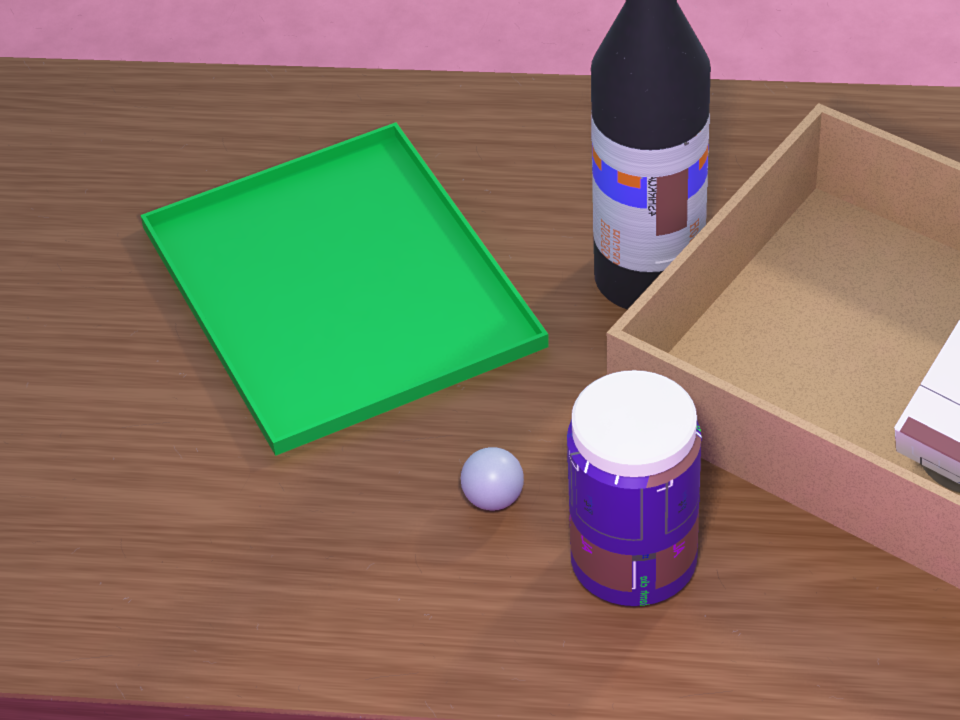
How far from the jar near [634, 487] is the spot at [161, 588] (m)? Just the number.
0.32
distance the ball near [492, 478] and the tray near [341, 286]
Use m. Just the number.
0.23
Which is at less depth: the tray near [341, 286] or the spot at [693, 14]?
tray near [341, 286]
